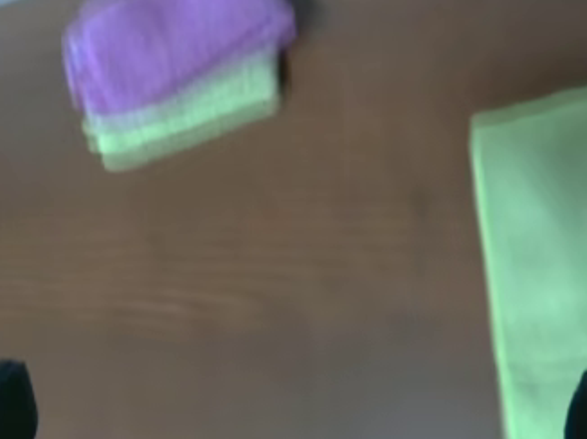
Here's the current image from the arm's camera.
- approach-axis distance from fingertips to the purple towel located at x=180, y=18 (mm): 338
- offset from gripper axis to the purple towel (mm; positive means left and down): +79, -1
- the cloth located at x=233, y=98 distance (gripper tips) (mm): 350
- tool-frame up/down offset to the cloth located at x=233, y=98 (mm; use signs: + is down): +57
